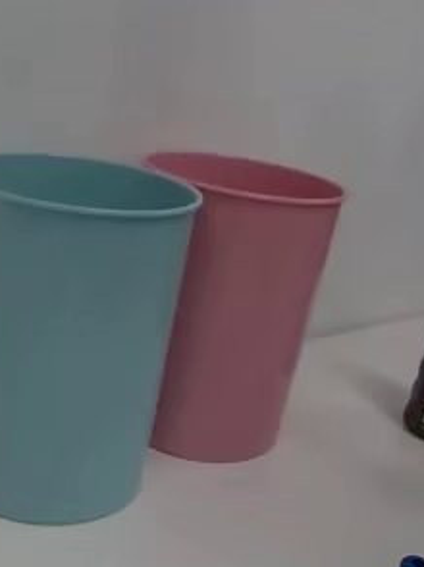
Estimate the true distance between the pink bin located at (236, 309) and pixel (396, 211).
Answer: 43.3 centimeters
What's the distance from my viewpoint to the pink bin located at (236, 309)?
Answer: 55.1 centimeters
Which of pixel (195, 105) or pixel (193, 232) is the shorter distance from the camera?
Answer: pixel (193, 232)
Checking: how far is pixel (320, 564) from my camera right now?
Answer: 49.4 centimeters
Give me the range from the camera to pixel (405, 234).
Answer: 95.6 centimeters
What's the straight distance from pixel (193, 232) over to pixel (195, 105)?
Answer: 17.8 centimeters
